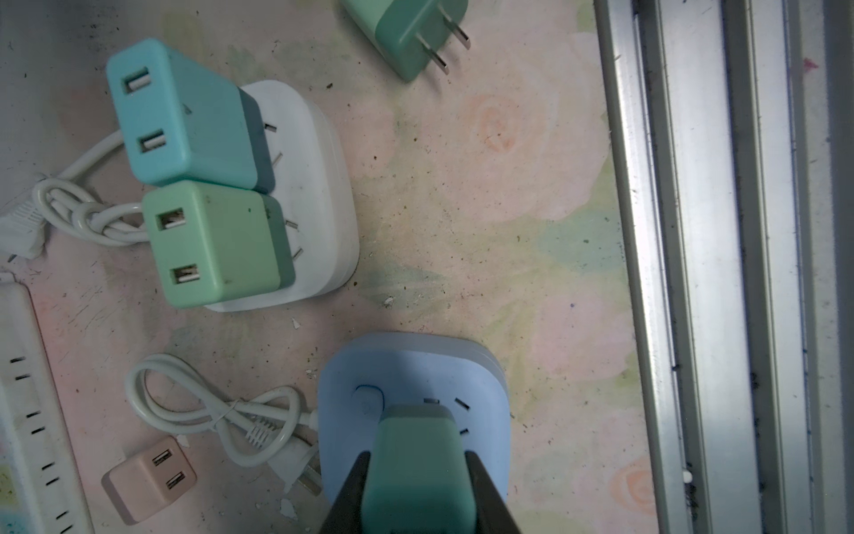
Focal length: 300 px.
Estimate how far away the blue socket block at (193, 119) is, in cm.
11.0
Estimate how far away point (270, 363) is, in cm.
19.0
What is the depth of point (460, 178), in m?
0.151
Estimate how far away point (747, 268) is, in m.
0.134
